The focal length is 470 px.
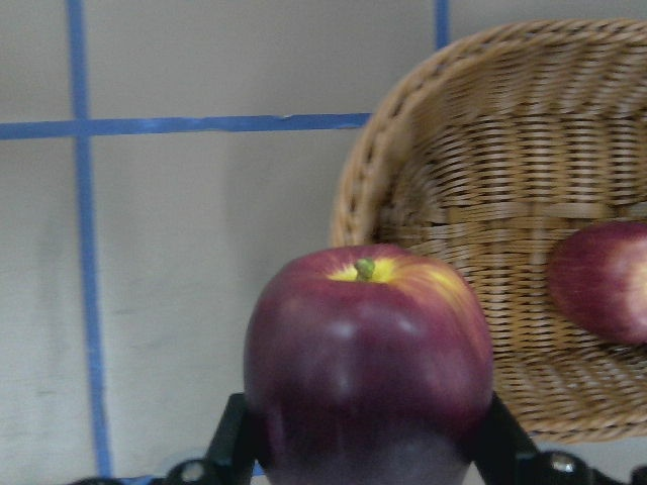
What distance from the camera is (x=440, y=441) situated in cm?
12.4

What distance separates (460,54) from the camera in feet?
0.829

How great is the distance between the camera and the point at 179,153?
0.304 m

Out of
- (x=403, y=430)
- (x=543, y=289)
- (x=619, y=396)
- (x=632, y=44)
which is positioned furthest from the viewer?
(x=543, y=289)

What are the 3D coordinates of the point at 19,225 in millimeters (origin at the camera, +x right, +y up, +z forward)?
(-192, 11, 295)

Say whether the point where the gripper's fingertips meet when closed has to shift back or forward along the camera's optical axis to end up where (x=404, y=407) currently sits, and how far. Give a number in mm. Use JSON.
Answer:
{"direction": "back", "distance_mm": 42}

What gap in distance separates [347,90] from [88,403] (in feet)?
0.887

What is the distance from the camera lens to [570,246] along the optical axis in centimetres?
30.0

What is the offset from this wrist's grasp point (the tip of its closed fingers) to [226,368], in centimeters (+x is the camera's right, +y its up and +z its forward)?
(-7.9, -2.8, 16.1)

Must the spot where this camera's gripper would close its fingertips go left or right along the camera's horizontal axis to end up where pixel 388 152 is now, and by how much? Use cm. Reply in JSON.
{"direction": "right", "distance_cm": 2.3}

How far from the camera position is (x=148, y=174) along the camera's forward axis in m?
0.302

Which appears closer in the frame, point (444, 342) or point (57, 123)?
point (444, 342)

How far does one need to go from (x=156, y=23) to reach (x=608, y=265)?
1.011 ft

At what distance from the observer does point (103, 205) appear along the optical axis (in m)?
0.300

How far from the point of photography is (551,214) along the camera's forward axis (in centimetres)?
32.0

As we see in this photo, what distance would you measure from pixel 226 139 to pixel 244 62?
0.051 metres

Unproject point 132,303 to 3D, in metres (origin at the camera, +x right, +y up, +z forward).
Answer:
(-0.126, -0.040, 0.309)

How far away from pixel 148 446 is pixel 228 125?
0.223 meters

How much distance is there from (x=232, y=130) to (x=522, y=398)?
0.820ft

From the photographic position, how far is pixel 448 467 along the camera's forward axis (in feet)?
0.425

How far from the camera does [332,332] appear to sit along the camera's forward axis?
119mm

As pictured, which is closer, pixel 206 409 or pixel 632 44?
pixel 632 44

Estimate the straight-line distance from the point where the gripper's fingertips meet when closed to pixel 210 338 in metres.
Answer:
0.182

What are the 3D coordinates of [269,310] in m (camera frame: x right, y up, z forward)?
(-0.016, -0.019, 0.133)

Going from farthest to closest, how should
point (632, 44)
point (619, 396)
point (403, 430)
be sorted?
point (619, 396), point (632, 44), point (403, 430)

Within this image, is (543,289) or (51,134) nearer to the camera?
(51,134)

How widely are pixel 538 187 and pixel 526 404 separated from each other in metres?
0.141
